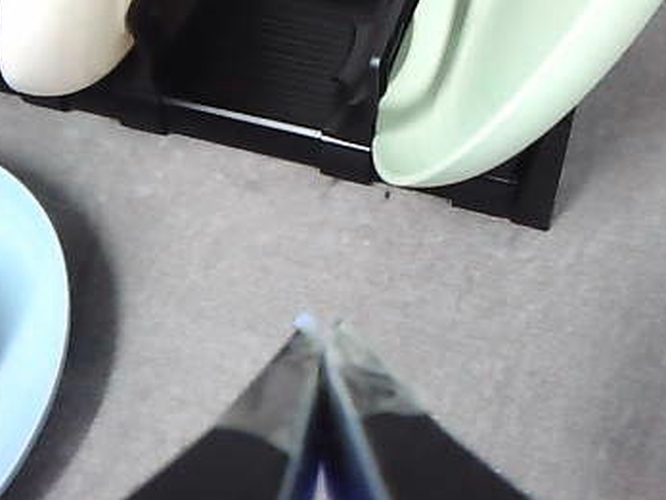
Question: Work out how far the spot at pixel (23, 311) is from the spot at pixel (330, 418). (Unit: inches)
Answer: distance from the spot at pixel (23, 311) to the spot at pixel (330, 418) is roughly 10.9 inches

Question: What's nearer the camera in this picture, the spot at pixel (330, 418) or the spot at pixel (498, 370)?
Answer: In the comparison between the spot at pixel (330, 418) and the spot at pixel (498, 370), the closer to the camera is the spot at pixel (330, 418).

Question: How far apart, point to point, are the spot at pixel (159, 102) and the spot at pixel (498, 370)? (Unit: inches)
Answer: A string stretched from the spot at pixel (159, 102) to the spot at pixel (498, 370) would measure 7.5 inches.

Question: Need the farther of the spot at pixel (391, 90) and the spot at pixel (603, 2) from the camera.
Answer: Of the two, the spot at pixel (391, 90) and the spot at pixel (603, 2), the farther is the spot at pixel (391, 90).

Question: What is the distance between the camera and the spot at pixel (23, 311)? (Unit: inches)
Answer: In camera coordinates, the spot at pixel (23, 311) has a depth of 14.1 inches.

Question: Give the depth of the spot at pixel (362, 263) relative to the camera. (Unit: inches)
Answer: The distance between the camera and the spot at pixel (362, 263) comes out to 14.5 inches.

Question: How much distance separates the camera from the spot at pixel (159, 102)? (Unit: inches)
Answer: The spot at pixel (159, 102) appears at a camera distance of 15.4 inches.

